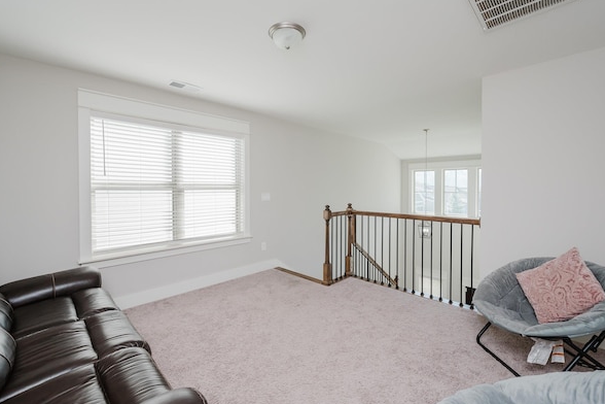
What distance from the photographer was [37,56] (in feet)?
7.59

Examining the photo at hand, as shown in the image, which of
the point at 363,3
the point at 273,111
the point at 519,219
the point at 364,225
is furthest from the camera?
the point at 364,225

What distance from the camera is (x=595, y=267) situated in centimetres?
207

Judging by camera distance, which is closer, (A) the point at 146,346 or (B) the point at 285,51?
(A) the point at 146,346

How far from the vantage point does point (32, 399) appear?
118 cm

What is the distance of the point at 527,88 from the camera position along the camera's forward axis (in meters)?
2.51

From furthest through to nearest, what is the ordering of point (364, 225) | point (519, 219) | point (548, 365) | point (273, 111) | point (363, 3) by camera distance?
point (364, 225) > point (273, 111) > point (519, 219) > point (548, 365) > point (363, 3)

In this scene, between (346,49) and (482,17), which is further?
(346,49)

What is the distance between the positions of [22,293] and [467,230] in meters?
7.92

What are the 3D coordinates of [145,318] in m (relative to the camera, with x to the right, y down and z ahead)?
(-1.52, 1.13, 2.75)

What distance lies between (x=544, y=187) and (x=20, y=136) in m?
4.51

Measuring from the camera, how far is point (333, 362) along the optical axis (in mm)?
2074

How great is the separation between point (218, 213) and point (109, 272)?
4.47ft

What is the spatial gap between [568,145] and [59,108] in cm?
444

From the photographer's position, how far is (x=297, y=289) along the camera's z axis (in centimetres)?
352

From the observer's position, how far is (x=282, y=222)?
4524mm

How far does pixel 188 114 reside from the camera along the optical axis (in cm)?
338

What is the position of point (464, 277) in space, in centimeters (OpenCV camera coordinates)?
(422, 197, 738)

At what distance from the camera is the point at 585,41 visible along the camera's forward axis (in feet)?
6.79

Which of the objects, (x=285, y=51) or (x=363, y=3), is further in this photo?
(x=285, y=51)

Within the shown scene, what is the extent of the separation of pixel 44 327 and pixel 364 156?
5.83m

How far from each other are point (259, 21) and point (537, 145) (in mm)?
2532

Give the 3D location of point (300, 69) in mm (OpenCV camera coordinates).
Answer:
(-13, -1203, 2555)
